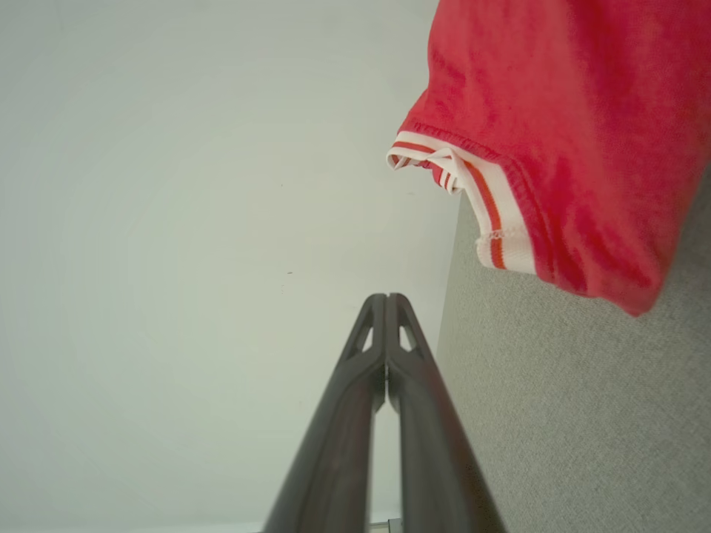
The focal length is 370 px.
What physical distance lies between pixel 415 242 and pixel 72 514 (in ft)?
2.948

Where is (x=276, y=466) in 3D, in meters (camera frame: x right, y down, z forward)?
(-0.155, 0.399, 0.741)

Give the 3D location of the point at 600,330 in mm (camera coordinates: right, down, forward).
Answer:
(120, 32, 165)

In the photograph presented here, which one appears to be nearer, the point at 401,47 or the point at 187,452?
the point at 401,47

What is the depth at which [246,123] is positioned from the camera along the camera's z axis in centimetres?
49.1

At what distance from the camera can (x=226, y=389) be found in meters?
0.656

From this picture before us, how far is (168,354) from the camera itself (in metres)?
0.627

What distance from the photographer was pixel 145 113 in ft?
1.585

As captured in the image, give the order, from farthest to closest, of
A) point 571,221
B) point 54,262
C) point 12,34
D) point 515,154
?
point 54,262, point 12,34, point 515,154, point 571,221

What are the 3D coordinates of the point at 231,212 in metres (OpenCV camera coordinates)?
(-0.173, -0.077, 0.536)

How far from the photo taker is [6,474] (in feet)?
2.382

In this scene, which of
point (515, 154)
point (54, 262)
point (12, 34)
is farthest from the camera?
point (54, 262)

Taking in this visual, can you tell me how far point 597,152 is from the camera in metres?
0.078

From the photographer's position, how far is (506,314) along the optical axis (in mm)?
276

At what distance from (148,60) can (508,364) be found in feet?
1.719

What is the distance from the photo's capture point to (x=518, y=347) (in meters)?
0.254

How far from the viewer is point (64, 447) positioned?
70.7 cm

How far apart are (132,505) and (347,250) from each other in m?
0.707

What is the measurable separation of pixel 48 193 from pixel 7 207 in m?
0.068

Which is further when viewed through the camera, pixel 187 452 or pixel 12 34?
pixel 187 452

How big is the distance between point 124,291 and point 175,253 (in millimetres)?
104

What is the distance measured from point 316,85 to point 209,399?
1.783 ft

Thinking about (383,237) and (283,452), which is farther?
(283,452)
